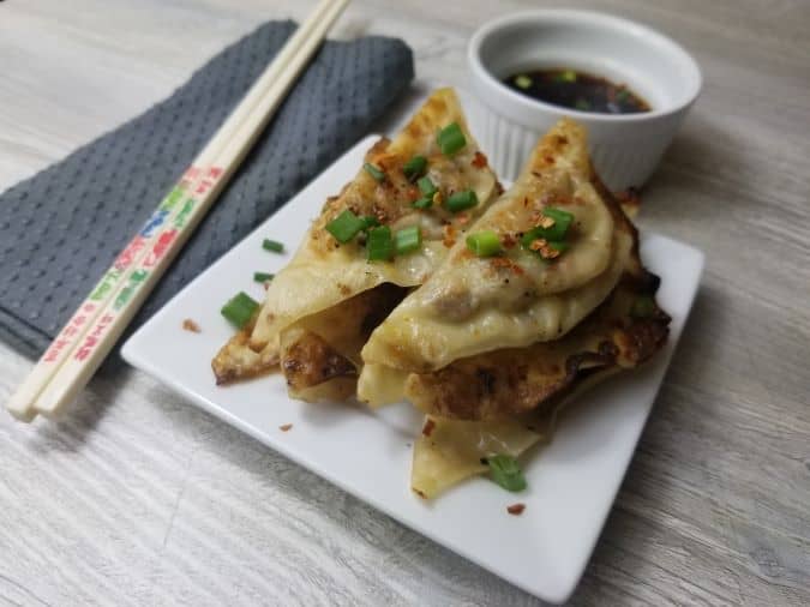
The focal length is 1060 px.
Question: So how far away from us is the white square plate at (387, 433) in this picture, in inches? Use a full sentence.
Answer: Looking through the camera, the white square plate at (387, 433) is about 11.9 in away.

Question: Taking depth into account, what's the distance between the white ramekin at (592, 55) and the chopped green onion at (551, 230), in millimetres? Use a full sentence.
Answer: From the white ramekin at (592, 55) to the chopped green onion at (551, 230) it is 177 mm.

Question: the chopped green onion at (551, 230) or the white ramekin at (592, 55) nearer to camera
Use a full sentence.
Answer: Of the chopped green onion at (551, 230) and the white ramekin at (592, 55), the shallower in depth is the chopped green onion.

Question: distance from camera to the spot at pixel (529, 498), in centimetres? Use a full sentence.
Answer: The estimated depth of the spot at pixel (529, 498) from the camera is 28.5 cm.

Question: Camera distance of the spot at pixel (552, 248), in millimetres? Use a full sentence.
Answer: The z-distance from the camera to the spot at pixel (552, 248) is 298 mm.

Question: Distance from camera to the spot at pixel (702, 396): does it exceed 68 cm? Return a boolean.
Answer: false

